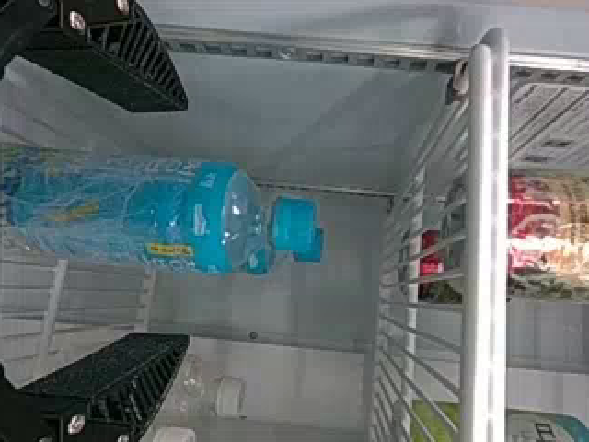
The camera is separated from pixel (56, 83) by 30 cm.
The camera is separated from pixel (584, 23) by 16 cm.
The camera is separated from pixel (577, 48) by 18 cm.
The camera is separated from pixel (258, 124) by 32 cm.
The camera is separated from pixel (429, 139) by 28 cm.
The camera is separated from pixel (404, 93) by 24 cm.
